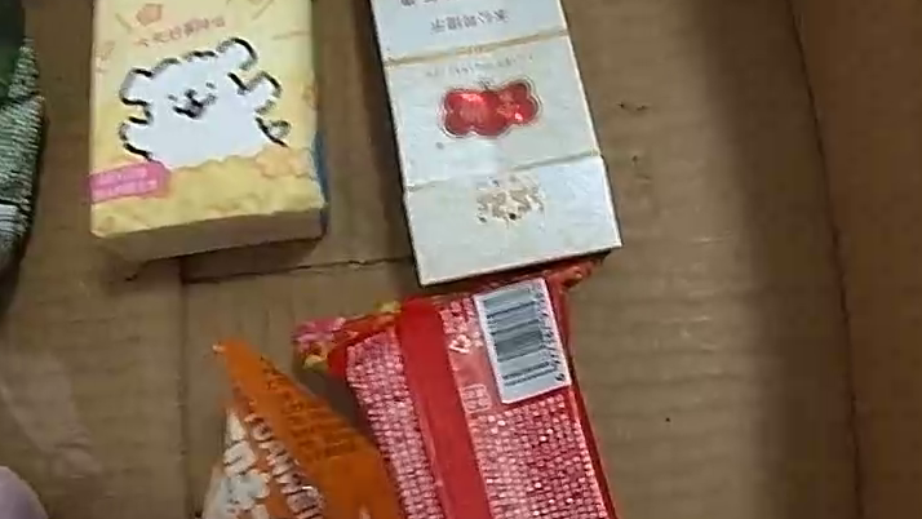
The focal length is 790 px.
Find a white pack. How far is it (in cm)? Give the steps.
Location: (488, 107)
Opposite edges: (393, 123), (581, 85)
Size in pixels = sqrt((581 - 393)^2 + (123 - 85)^2) = 192 px
True size ≈ 5.4 cm
Depth = focal length * true size / size in pixels = 790 * 5.4 / 192 = 22.2 cm
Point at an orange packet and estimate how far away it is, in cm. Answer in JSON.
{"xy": [311, 513], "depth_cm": 15.7}
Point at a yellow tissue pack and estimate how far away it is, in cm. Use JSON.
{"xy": [204, 84], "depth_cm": 18.8}
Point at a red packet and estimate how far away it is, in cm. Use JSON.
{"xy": [501, 470], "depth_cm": 18.7}
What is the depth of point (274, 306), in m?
0.228
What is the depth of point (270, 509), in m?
0.155
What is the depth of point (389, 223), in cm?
23.0
